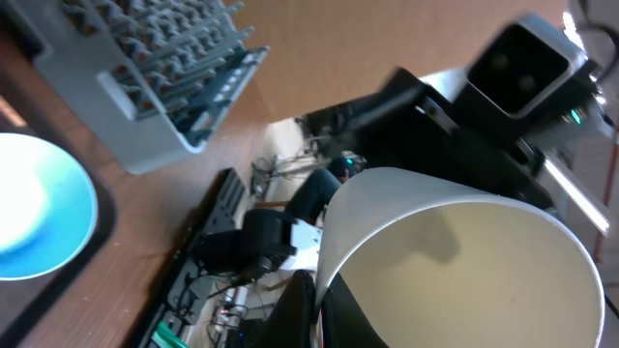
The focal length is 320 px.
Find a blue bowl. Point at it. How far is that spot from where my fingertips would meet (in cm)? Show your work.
Where the fingertips would meet: pixel (309, 285), depth ≈ 9.5 cm
Blue bowl: pixel (48, 196), depth ≈ 30.4 cm
Forward = object depth − fingertip depth = 30.4 − 9.5 = 20.9 cm
Right of the fingertips ≈ -25.7 cm
Down from the fingertips ≈ -1.2 cm
Total distance = √(forward² + right² + down²) = √(20.9² + (-25.7)² + (-1.2)²) = 33.1 cm
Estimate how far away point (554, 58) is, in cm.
16.0
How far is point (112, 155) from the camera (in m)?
0.397
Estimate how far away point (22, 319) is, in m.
0.272
